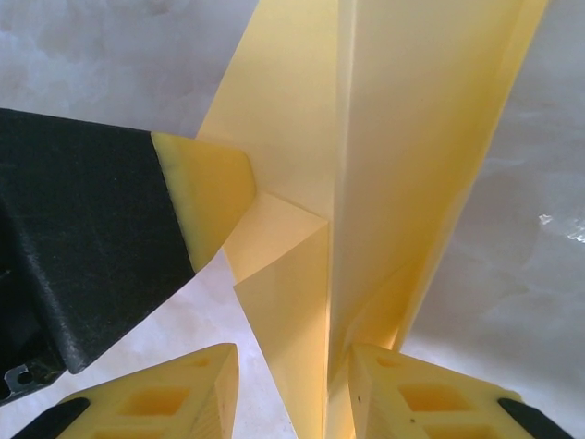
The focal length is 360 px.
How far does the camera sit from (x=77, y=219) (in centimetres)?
6.8

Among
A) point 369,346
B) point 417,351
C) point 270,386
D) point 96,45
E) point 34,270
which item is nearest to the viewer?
point 34,270

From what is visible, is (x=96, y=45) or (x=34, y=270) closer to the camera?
(x=34, y=270)

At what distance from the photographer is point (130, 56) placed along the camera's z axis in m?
0.154

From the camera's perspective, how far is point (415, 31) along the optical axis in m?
0.105

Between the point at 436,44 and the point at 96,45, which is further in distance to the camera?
the point at 96,45

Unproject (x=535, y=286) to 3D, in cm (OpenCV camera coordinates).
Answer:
(6.7, 1.9, 9.9)

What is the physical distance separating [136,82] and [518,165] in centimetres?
14.6

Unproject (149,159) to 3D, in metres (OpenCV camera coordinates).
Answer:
(-0.031, -0.013, 0.080)

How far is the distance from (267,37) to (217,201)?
6.4 centimetres

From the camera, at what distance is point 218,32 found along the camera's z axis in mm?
135

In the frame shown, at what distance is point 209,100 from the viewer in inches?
5.48

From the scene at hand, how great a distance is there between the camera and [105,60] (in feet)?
0.527

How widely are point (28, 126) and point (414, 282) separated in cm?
10.3

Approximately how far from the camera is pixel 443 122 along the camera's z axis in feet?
0.338

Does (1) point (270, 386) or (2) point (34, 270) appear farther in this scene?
(1) point (270, 386)

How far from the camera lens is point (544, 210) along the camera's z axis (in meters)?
0.096

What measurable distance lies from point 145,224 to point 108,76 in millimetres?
116

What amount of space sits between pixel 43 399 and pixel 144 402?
0.190m

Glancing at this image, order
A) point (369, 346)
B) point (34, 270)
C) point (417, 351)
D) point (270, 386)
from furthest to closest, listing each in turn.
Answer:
point (270, 386), point (417, 351), point (369, 346), point (34, 270)

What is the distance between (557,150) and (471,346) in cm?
5.9

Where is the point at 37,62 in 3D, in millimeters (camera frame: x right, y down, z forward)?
(-128, -79, 180)

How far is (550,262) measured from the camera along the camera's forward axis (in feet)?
0.317
